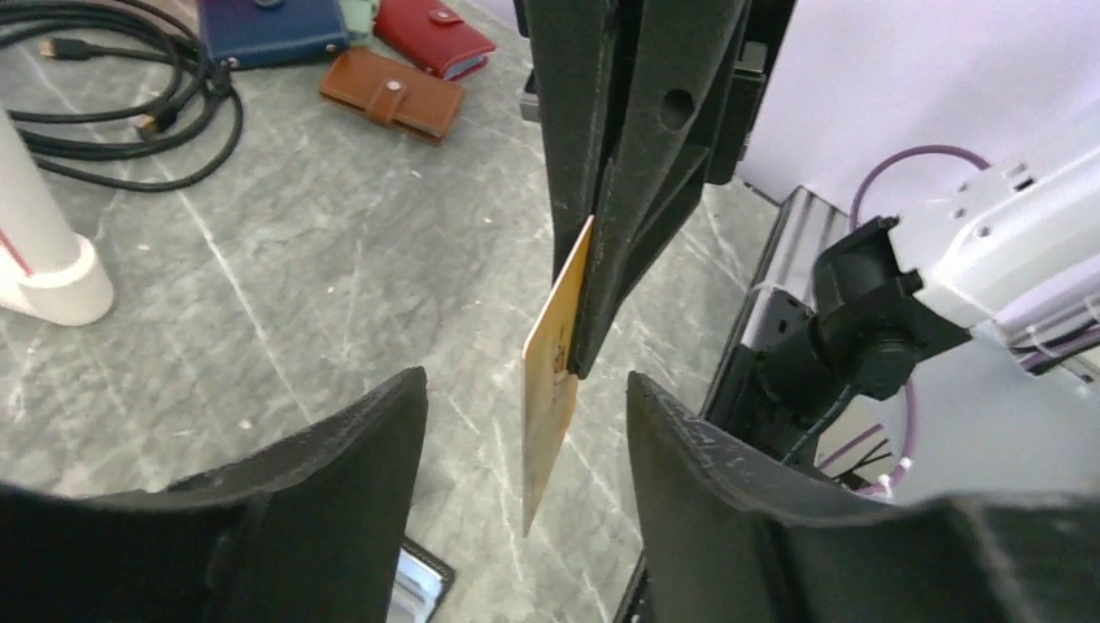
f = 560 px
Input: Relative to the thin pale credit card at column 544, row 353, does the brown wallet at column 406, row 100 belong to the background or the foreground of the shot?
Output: the background
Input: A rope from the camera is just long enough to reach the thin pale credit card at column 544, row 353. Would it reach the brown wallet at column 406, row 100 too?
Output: no
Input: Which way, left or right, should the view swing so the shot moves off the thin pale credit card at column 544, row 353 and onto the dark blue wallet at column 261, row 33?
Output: left
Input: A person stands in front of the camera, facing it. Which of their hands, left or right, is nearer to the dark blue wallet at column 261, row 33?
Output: right
